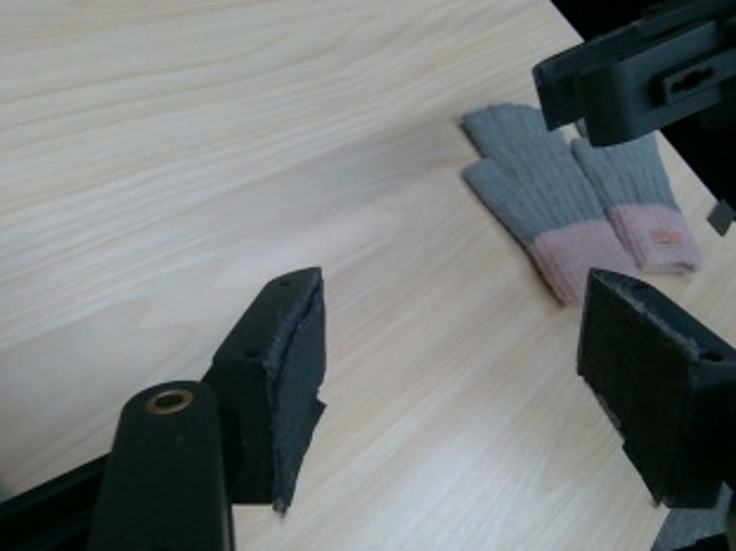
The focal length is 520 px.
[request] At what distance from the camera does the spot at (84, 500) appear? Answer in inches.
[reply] In this image, the depth of the spot at (84, 500) is roughly 2.6 in.
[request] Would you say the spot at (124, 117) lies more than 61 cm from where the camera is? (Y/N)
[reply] N.
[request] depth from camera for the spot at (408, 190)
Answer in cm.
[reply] Relative to the camera, the spot at (408, 190) sits at a depth of 31.3 cm.
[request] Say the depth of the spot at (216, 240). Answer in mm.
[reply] The spot at (216, 240) is at a depth of 254 mm.
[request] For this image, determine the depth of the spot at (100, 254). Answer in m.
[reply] The range from the camera to the spot at (100, 254) is 0.231 m.
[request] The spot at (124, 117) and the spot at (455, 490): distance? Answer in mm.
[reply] Between the spot at (124, 117) and the spot at (455, 490), the distance is 245 mm.
